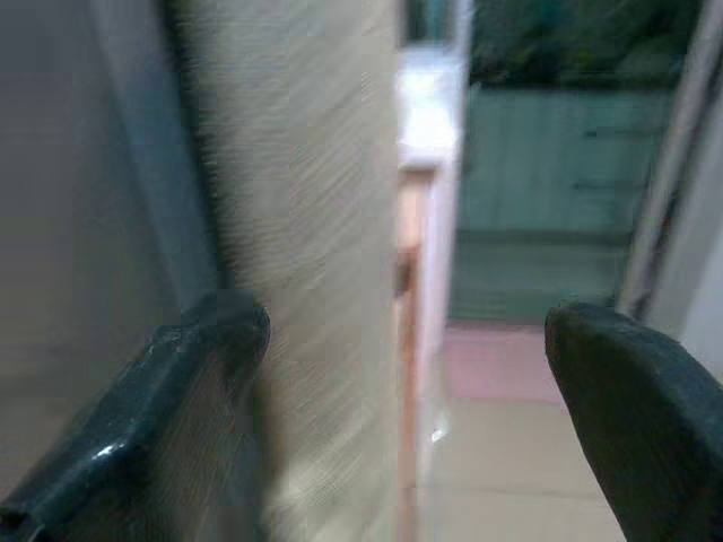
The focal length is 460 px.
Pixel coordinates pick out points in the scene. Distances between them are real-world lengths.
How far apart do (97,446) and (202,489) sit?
0.02m

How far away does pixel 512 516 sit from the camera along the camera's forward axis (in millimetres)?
918

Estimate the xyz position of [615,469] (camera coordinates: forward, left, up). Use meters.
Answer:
(0.075, -0.041, -0.032)

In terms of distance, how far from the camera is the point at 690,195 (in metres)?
1.04

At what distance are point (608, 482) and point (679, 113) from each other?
1.20 m

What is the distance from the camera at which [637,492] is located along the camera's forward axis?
0.07 m

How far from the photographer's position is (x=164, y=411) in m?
0.06

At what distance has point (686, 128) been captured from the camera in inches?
39.97

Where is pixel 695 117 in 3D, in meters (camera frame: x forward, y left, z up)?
(1.010, -0.737, 0.349)

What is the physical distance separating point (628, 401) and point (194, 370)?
67mm

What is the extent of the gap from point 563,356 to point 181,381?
0.07m

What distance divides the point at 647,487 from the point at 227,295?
0.261 feet

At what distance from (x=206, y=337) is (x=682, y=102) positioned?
124.2cm

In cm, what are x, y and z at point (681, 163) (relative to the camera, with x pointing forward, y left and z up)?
(103.8, -72.7, 25.5)

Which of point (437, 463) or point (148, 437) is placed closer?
point (148, 437)

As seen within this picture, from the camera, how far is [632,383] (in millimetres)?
70

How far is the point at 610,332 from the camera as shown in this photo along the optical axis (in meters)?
0.08

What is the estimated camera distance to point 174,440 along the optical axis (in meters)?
0.06

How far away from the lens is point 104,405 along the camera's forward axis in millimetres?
60

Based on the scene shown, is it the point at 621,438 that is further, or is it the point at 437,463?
the point at 437,463
